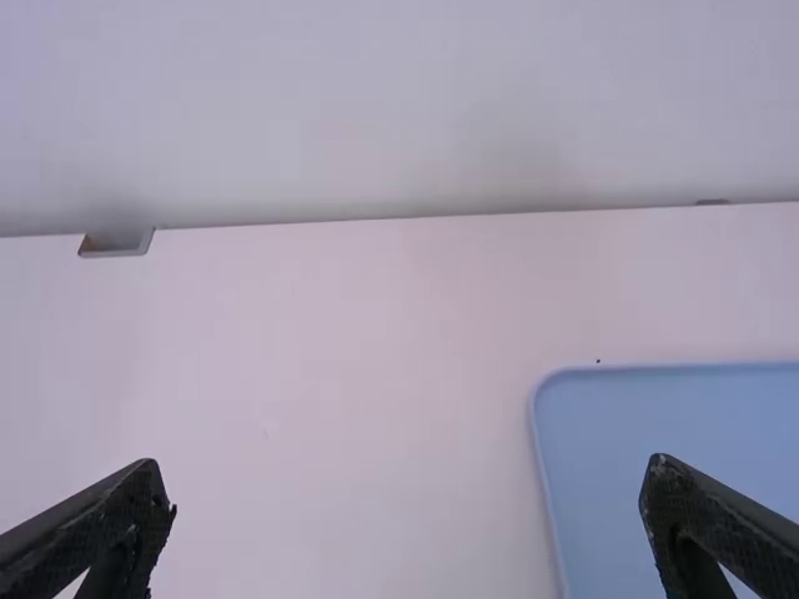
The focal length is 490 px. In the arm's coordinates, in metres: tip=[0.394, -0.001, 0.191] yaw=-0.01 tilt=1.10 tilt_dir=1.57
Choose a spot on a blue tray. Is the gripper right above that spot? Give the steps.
Blue tray: at (637, 437)
Going straight down, the gripper lands: below the image
Gap right in the image ≈ 0.153 m
Gap up in the image ≈ 0.100 m
Image right, in the arm's axes = (cos(yaw), sin(yaw)) = (cos(-0.01), sin(-0.01)) = (1.000, -0.010)
Image up, in the arm's axes = (-sin(yaw), cos(yaw)) = (0.010, 1.000)
Move = gap right · image right + gap up · image up = 0.153 · (1.000, -0.010) + 0.100 · (0.010, 1.000) = (0.154, 0.098) m
Target = tip + move = (0.394, -0.001) + (0.154, 0.098) = (0.548, 0.097) m
Length of the move = √(0.154² + 0.098²) = 0.183 m
Lined up (within 0.02 m)? 0.183 ≥ 0.02, so no
